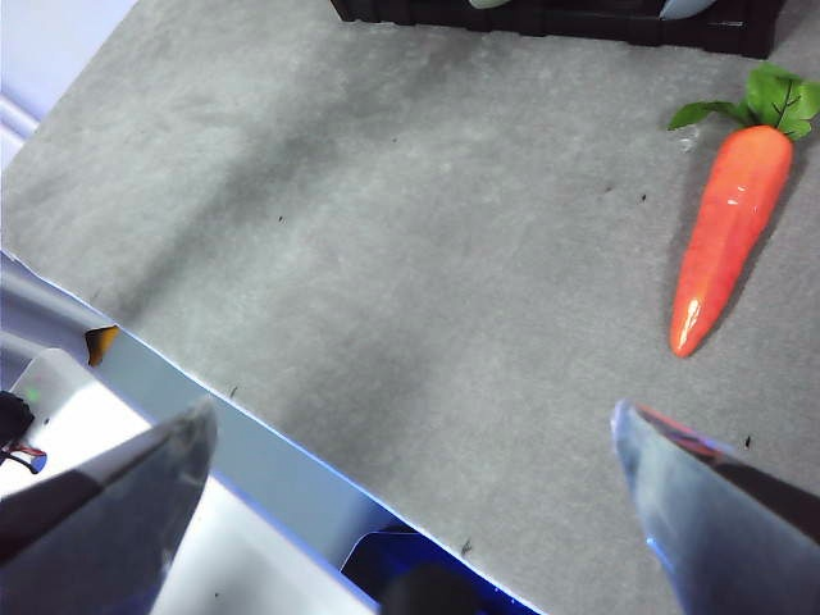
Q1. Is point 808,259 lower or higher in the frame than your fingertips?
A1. higher

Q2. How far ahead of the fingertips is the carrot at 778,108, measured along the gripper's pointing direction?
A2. around 24.9 centimeters

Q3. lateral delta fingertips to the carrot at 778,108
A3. right: 21.4 centimeters

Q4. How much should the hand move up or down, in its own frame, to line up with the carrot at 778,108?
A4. up: 5.7 centimeters

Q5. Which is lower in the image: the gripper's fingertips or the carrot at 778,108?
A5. the gripper's fingertips

